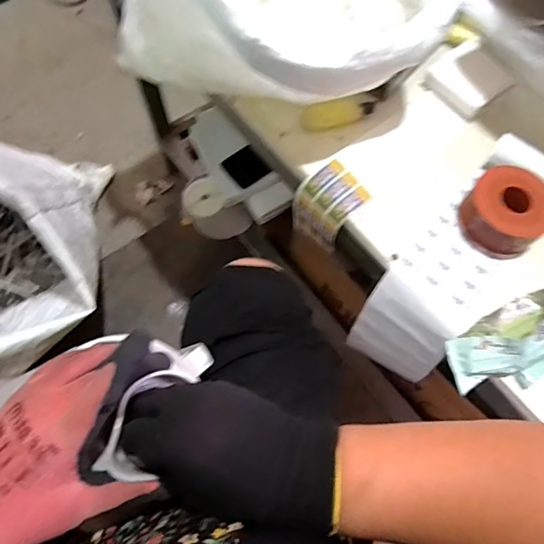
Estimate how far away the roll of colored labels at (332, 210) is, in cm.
60.4
